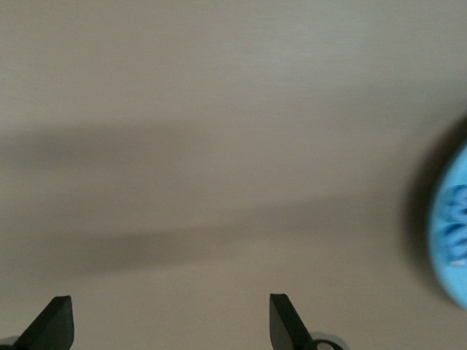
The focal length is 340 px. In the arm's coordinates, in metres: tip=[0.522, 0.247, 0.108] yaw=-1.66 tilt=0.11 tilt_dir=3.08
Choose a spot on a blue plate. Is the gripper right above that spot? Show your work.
Blue plate: pixel (447, 238)
Spot straight below the gripper: (177, 221)
Error right in the image ~ 0.218 m
Error up in the image ~ -0.014 m
Image right, in the arm's axes = (cos(yaw), sin(yaw)) = (cos(-1.66), sin(-1.66)) = (-0.089, -0.996)
Image up, in the arm's axes = (-sin(yaw), cos(yaw)) = (0.996, -0.089)
Move = error right * image right + error up * image up = 0.218 * (-0.089, -0.996) + (-0.014) * (0.996, -0.089) = (-0.033, -0.216) m
Target = tip + move = (0.522, 0.247) + (-0.033, -0.216) = (0.489, 0.031) m
Length of the move = sqrt((-0.033)**2 + (-0.216)**2) = 0.219 m
Lined up (within 0.02 m)? 0.219 >= 0.02, so no
